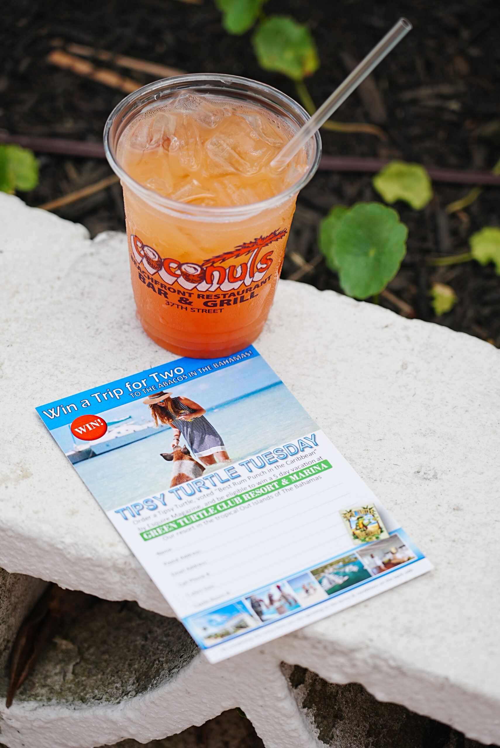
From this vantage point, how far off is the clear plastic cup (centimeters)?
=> Around 41.5 centimeters
